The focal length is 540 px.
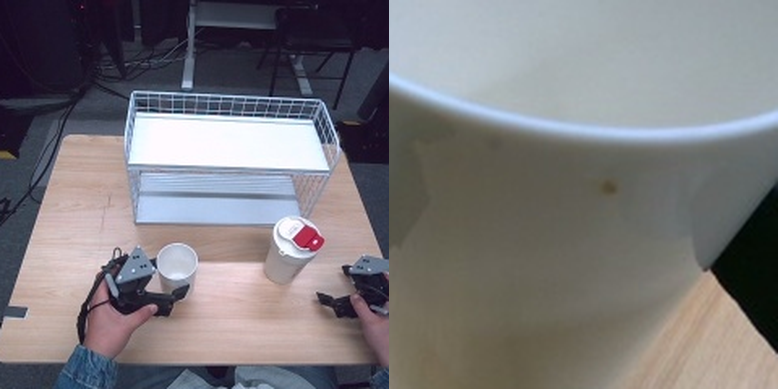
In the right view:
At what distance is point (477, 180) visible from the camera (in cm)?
5.7

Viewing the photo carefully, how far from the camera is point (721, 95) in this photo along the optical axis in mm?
98

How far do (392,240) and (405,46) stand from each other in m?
0.045

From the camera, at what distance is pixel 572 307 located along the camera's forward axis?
0.241ft

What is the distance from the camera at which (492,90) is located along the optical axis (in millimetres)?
114

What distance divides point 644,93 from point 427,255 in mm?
58

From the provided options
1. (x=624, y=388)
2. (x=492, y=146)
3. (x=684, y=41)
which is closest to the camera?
(x=492, y=146)

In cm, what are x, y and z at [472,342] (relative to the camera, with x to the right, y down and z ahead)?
(-1.7, 2.2, 8.0)

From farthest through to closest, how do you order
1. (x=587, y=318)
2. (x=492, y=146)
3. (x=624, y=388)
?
(x=624, y=388) > (x=587, y=318) > (x=492, y=146)

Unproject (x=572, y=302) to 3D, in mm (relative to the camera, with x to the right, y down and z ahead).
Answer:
(-2, 14, 72)

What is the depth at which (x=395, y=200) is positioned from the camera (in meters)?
0.063

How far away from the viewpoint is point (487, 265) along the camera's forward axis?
2.60 inches

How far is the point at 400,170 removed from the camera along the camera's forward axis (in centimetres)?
5.9

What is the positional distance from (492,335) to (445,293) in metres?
0.010

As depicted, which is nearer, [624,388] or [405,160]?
[405,160]

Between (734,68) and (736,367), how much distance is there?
0.137 m

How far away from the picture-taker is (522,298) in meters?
0.070

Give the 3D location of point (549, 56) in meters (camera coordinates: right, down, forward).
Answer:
(-0.007, -0.029, 0.114)

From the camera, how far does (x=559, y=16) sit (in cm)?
11.0

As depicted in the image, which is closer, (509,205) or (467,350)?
(509,205)

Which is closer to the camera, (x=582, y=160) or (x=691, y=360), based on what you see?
(x=582, y=160)

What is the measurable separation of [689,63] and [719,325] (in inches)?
5.31
